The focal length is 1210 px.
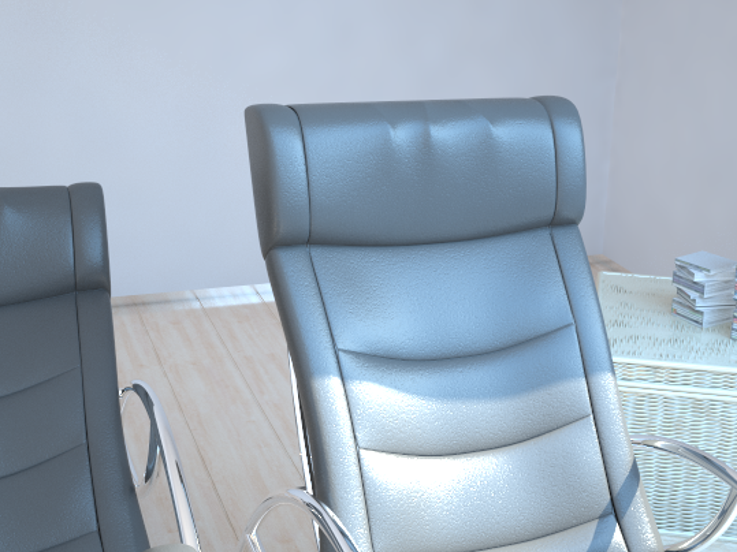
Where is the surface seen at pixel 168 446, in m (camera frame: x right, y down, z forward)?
(-0.38, 0.32, 2.37)

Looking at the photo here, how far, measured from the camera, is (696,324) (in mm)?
3444

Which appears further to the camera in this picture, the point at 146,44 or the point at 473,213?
the point at 146,44

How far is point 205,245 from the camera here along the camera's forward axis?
5.00m

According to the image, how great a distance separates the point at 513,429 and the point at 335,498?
42cm

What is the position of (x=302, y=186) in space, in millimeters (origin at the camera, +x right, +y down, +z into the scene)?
(-132, -182, 2465)

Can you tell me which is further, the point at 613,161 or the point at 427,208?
the point at 613,161

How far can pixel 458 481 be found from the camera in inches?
96.3

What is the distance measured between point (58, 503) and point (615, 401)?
1.18 metres

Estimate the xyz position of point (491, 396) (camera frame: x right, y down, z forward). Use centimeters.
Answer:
(26, 25, 252)

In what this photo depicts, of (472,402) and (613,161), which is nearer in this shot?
(472,402)

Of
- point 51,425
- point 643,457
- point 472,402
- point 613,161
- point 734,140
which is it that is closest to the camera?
point 472,402

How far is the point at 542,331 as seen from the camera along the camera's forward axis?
259 cm

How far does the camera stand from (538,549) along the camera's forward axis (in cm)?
244

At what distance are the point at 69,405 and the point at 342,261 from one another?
2.29 ft

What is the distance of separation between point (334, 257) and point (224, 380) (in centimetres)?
185

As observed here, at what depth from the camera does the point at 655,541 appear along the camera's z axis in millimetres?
2463

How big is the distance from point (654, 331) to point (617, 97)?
2.21m

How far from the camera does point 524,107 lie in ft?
8.72

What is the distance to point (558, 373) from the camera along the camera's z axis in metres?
2.55

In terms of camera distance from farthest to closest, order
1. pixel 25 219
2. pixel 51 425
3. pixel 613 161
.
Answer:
pixel 613 161
pixel 25 219
pixel 51 425

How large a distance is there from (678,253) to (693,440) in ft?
6.16

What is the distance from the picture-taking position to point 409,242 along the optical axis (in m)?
2.60
